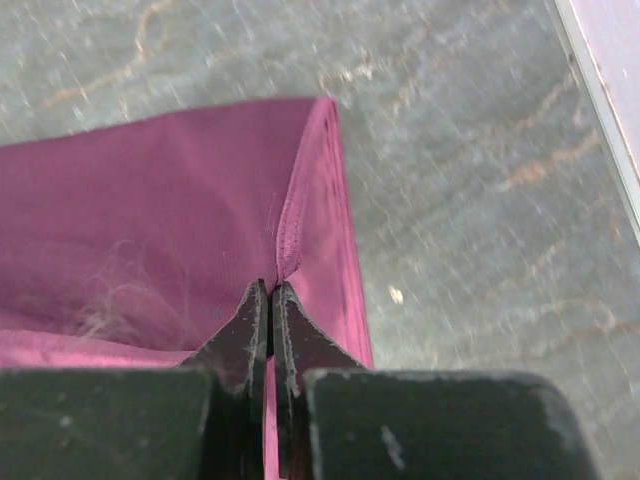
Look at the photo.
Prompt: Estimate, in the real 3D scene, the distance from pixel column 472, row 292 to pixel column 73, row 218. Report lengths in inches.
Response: Estimated: 10.4in.

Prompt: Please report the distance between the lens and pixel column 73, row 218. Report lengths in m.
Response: Depth: 0.279m.

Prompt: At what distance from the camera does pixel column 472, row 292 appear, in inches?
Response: 10.9in, roughly.

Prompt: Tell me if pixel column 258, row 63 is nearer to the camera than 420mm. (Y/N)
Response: Y

